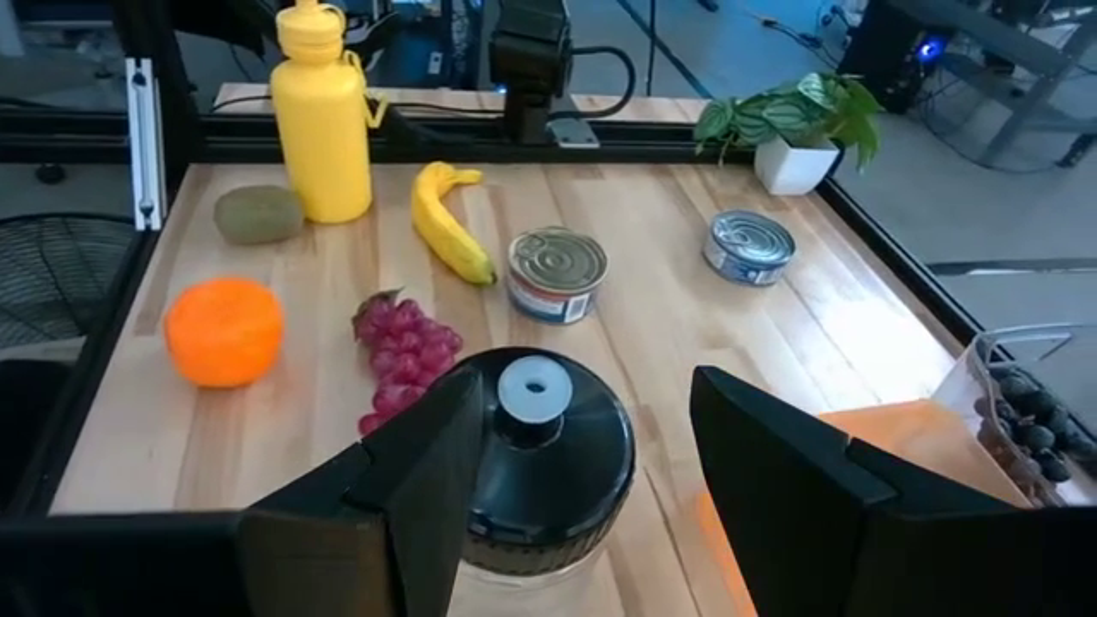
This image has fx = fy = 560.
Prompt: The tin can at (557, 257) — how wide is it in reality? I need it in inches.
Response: 3.0 inches

